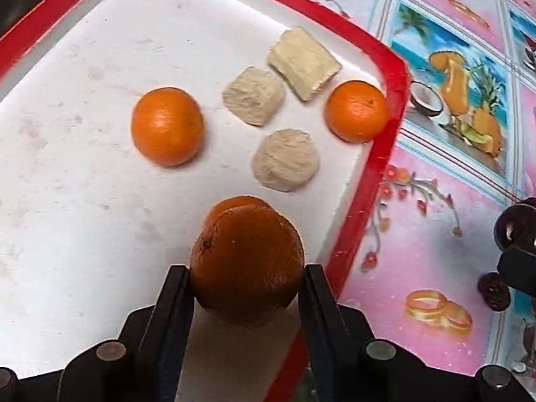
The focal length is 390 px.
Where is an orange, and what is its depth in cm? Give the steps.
Position in the image: (166, 126)
Edges: (167, 87), (167, 166)
Span in pixels = 166 - 87 = 79 px
Actual span: about 3.6 cm
Distance from the camera = focal length * actual span / span in pixels = 390 * 3.6 / 79 = 17.8 cm
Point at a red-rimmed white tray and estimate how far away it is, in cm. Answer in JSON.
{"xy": [10, 238], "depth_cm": 16.2}
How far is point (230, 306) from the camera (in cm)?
10.7
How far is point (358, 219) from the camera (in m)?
0.188
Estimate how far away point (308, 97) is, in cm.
21.8
